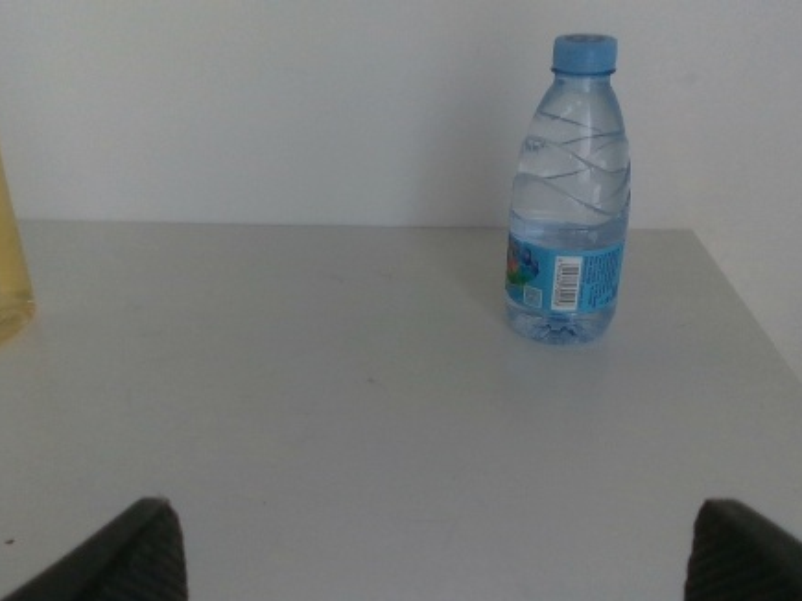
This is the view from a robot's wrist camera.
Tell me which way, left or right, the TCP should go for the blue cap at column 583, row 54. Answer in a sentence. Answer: To grasp the blue cap at column 583, row 54, the jaws have to slide right.
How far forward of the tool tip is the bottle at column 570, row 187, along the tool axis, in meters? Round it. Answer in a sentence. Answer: Measured along the approach axis, the fingertips are short of the bottle at column 570, row 187 by 0.34 m.
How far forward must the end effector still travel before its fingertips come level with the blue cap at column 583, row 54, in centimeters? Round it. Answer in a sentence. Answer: The approach-axis offset between the TCP and the blue cap at column 583, row 54 is 34 cm.
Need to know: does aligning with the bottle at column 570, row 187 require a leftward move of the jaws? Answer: no
